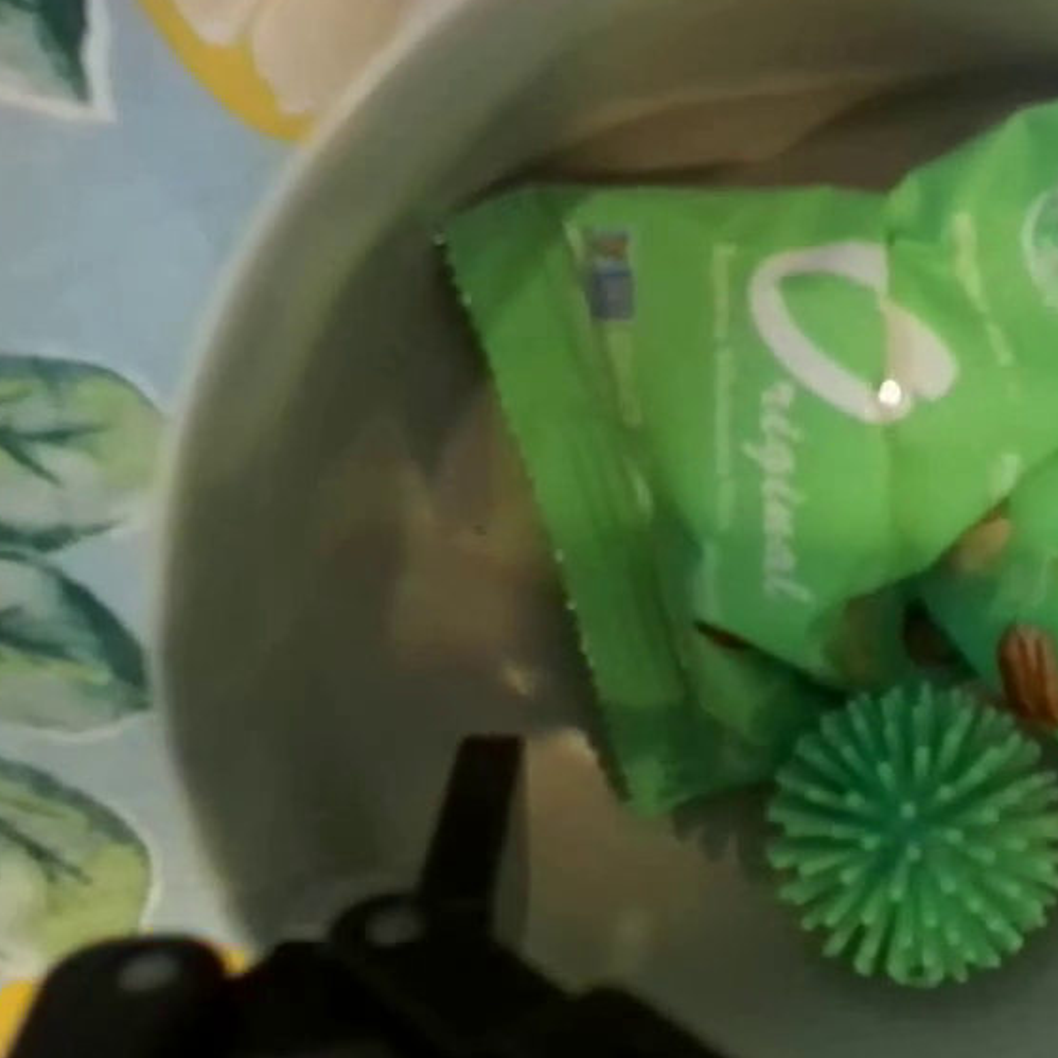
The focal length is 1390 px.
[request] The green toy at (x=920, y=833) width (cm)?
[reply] about 3.7 centimeters
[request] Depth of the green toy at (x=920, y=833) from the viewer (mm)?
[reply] about 171 millimeters
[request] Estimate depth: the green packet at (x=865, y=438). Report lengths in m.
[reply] about 0.159 meters
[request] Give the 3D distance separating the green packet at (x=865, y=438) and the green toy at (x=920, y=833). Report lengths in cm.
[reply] about 5.0 centimeters
